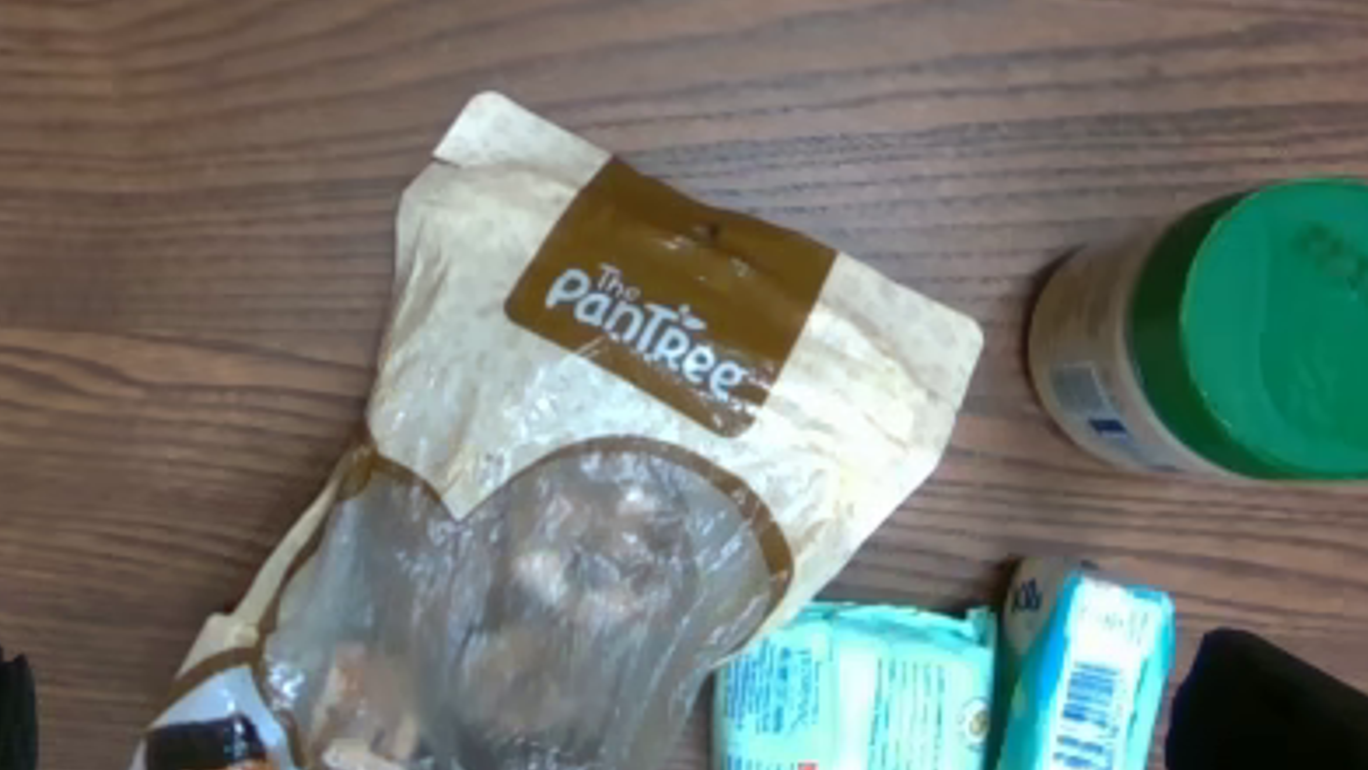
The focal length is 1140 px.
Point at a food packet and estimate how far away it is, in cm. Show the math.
Pixel: (851, 698)
Opposite edges: (718, 761), (984, 761)
Size in the image = 984 - 718 = 266 px
True size ≈ 6.6 cm
Distance from the camera = focal length * true size / size in the image = 1140 * 6.6 / 266 = 28.3 cm
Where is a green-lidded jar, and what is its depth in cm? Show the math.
Pixel: (1254, 341)
Opposite edges: (1257, 190), (1257, 477)
Size in the image = 477 - 190 = 287 px
True size ≈ 6.2 cm
Distance from the camera = focal length * true size / size in the image = 1140 * 6.2 / 287 = 24.6 cm
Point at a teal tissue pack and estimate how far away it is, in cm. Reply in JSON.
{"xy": [1086, 624], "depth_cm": 26.8}
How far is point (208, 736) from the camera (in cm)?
29.2
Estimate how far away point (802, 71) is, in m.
0.335
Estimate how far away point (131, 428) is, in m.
0.322
